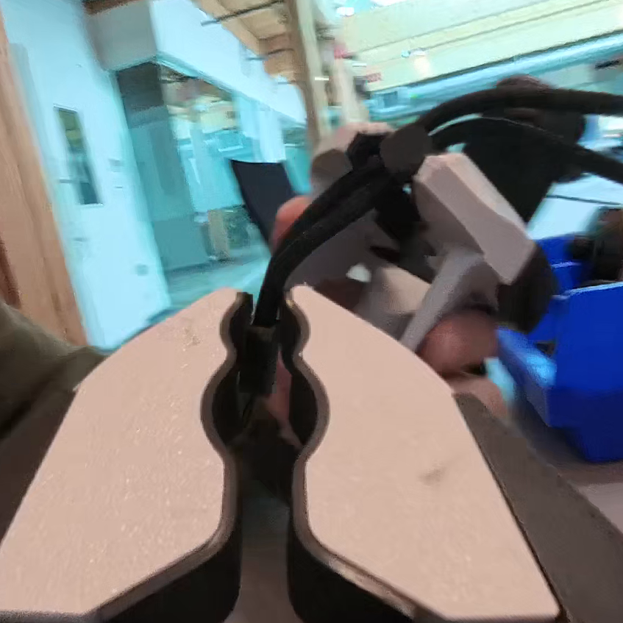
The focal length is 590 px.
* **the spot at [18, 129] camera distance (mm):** 881
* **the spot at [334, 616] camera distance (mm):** 72
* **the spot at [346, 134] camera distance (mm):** 142
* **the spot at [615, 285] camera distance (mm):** 305
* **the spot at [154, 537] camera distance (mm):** 69
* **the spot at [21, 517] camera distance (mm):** 70
